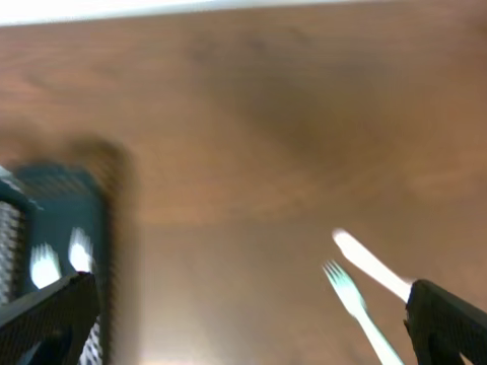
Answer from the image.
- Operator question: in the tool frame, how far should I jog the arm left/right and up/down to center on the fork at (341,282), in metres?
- right 0.116 metres / down 0.223 metres
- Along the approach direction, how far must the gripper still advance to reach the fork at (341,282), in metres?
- 0.260 metres
